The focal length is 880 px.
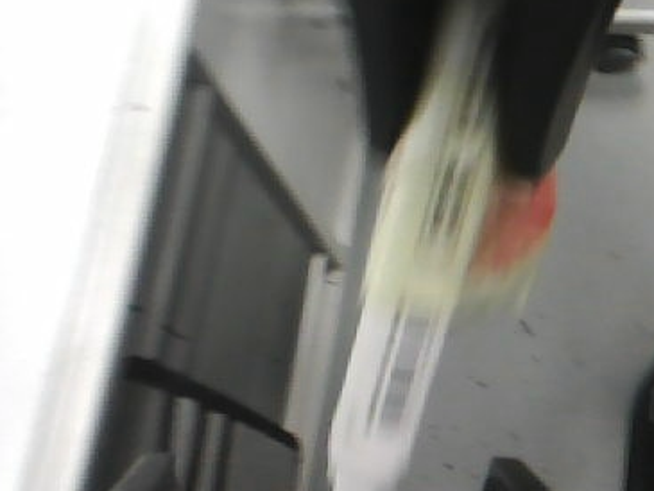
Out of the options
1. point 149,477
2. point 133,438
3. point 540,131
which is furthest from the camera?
point 133,438

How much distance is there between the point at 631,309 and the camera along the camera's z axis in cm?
108.3

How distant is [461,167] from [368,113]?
18 mm

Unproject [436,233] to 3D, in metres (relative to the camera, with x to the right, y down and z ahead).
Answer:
(0.017, -0.002, 0.138)

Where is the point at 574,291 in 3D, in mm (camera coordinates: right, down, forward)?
(310, 57, 1108)

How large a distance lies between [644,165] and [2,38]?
39.09 inches

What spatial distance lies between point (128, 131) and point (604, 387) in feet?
2.84

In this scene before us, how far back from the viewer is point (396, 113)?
0.14 m

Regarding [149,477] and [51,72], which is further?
[51,72]

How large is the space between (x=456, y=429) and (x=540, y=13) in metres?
1.00

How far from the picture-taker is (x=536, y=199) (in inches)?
5.66

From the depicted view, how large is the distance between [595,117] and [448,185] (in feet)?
3.66

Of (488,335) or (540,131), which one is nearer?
(540,131)

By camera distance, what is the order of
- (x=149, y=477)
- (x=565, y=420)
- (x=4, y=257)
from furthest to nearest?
(x=565, y=420) → (x=4, y=257) → (x=149, y=477)

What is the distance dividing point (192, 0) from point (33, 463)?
7.03 inches

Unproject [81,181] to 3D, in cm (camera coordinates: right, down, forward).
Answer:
(-8.5, -2.2, 30.8)

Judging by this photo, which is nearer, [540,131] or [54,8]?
[540,131]

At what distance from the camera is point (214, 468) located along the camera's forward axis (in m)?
0.49

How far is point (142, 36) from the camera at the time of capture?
1.082 ft

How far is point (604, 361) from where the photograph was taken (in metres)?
1.07

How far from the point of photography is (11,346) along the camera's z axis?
0.939 ft

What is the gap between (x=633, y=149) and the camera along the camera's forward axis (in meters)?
1.16

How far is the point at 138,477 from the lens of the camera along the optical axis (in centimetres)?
10.2
